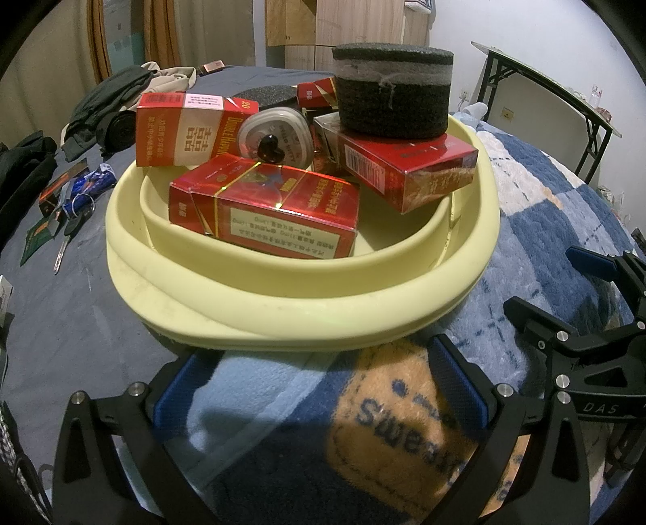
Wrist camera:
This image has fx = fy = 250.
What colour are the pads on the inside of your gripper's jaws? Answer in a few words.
Dark blue
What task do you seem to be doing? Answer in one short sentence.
I seem to be handling or sorting boxes and other items in a basin on a bed.
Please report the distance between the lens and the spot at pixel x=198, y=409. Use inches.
2.9 in.
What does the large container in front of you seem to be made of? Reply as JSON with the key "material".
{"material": "plastic"}
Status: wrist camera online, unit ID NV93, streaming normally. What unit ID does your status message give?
The unit ID is NV93.
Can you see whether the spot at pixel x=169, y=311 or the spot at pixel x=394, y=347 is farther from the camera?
The spot at pixel x=394, y=347.
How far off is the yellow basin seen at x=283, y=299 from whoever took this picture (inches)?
3.0 in.
